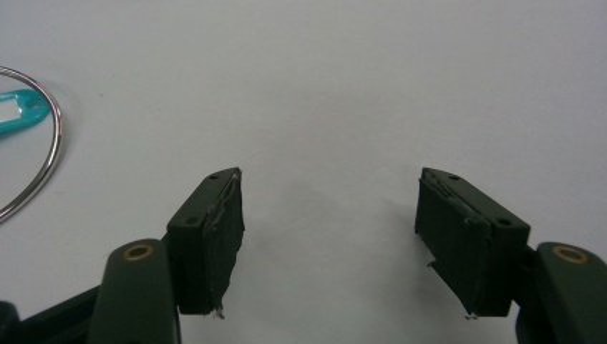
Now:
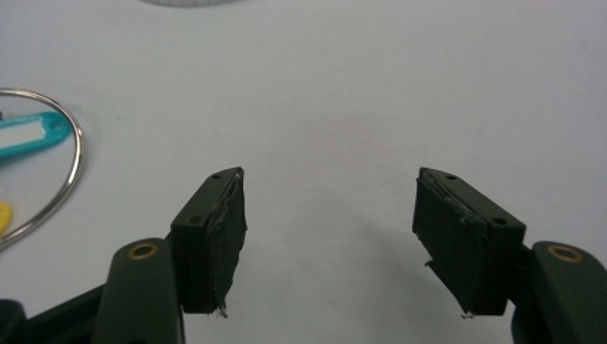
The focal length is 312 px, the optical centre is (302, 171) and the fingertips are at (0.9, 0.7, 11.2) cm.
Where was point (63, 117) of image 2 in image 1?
[40, 95]
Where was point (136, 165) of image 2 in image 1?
[121, 146]
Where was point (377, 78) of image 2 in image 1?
[376, 53]
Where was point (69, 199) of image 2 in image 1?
[49, 183]
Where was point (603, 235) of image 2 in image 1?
out of view
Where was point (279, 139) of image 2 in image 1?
[274, 116]
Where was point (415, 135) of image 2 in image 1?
[418, 117]
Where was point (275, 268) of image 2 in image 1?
[274, 262]
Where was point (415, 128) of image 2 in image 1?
[418, 109]
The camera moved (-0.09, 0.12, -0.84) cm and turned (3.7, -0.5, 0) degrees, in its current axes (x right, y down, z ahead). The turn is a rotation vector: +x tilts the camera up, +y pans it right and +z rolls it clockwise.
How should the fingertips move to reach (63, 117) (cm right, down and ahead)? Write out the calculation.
Same point in image 1: (40, 95)
Lens distortion: small
With the camera's turn undone = (40, 95) rotated by (-3.7, 0.5, 0) degrees = (48, 117)
Parallax in x = 48 − 63 = -15 px
Pixels from centre = 48 − 302 = -254 px
Depth = (focal length × move right − pixels from centre × move ahead) ÷ parallax = (312 × (-0.09) − (-254) × (-0.84)) ÷ (-15) = (-28.08 − 213.36) ÷ (-15) = -241.44 ÷ (-15) = 16.1 cm
Right of the camera ≈ -12.5 cm
Down from the camera ≈ -2.8 cm
Offset = (right, down, depth) − fingertips = (-12.5, -2.8, 16.1) − (0.9, 0.7, 11.2) = (-13.4, -3.5, 4.9) cm
Between the fingers? no
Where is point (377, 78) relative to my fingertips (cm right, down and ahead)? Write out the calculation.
Same point in image 1: (376, 53)
Lens distortion: small
With the camera's turn undone = (376, 53) rotated by (-3.7, 0.5, 0) degrees = (377, 75)
Parallax in y = 75 − 78 = -3 px, too small to triangulate
Estimated depth ≈ 17.2 cm
Right of the camera = (x − centre x) × depth ÷ focal length = (377 − 302) × 17.2 ÷ 312 = 4.1 cm
Down from the camera = (y − centre y) × depth ÷ focal length = (78 − 171) × 17.2 ÷ 312 = -5.1 cm
Offset = (right, down, depth) − fingertips = (4.1, -5.1, 17.2) − (0.9, 0.7, 11.2) = (3.2, -5.8, 6.0) cm
Between the fingers? no
